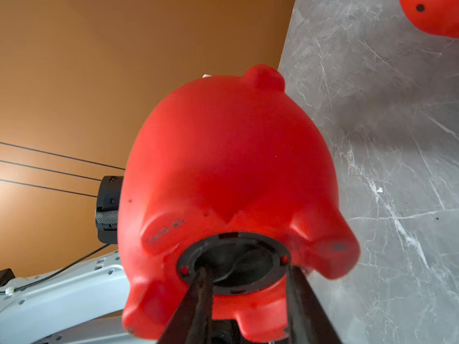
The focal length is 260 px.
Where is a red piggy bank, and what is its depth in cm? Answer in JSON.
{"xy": [230, 192], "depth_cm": 8.0}
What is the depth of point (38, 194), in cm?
57.6
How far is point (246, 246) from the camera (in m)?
0.088
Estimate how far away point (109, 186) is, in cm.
28.2
